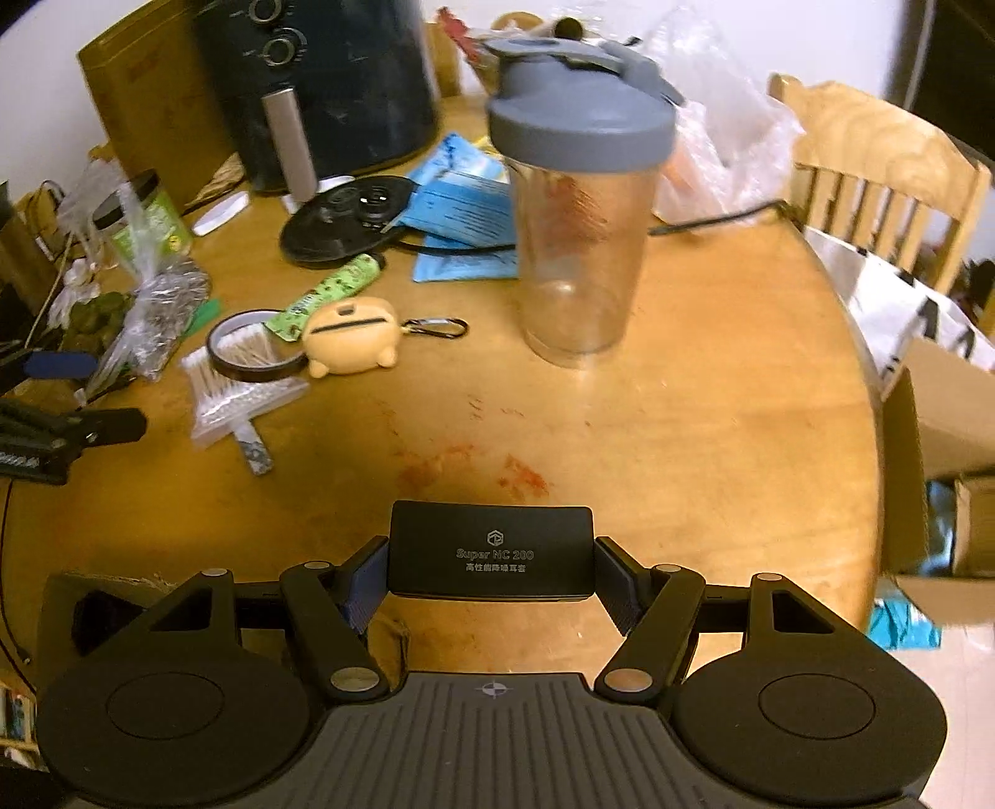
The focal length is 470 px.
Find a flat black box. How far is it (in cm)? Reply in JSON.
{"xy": [492, 551], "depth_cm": 12.0}
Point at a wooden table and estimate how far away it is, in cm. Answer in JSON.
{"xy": [684, 424], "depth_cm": 27.4}
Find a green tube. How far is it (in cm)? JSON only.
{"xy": [330, 290], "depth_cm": 33.3}
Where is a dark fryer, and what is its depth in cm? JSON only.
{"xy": [324, 81], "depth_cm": 35.1}
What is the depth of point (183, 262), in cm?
40.4
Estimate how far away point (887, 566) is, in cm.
26.1
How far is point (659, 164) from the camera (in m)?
0.17
